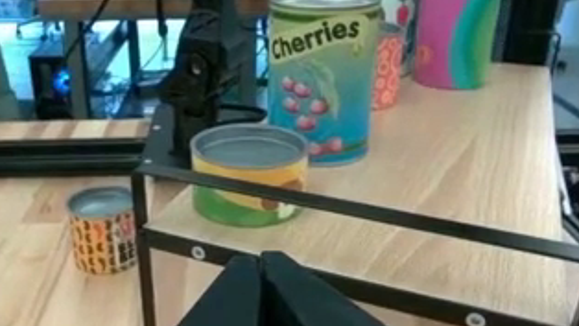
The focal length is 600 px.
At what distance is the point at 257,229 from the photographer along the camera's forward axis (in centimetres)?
30.5

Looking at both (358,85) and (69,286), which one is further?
(69,286)

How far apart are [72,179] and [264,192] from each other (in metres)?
0.456

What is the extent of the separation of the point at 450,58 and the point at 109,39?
2.496m

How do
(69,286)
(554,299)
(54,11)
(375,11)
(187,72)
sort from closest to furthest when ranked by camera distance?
1. (554,299)
2. (375,11)
3. (69,286)
4. (187,72)
5. (54,11)

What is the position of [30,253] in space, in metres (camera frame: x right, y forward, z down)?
(-0.240, 0.524, 0.084)

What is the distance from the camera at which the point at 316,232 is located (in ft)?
1.005

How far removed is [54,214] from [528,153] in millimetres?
437

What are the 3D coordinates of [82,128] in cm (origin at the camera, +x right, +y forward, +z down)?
(-29.4, 81.6, -5.0)

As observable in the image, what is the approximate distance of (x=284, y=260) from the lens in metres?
0.104

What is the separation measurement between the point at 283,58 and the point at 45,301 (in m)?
0.283

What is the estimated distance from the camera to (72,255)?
0.526 m

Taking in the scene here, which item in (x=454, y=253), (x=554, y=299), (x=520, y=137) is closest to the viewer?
(x=554, y=299)

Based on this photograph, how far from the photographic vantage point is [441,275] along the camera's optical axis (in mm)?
279

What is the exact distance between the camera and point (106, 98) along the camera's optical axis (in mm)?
2738

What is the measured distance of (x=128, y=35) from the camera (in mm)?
2891

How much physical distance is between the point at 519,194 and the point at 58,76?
2.373 m

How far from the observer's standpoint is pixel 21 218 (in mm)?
582

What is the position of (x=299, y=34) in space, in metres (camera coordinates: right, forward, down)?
(0.004, 0.348, -0.074)

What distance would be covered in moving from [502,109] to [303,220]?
0.240 meters

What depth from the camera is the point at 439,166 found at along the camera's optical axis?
15.32 inches

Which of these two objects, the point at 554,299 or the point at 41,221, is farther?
the point at 41,221
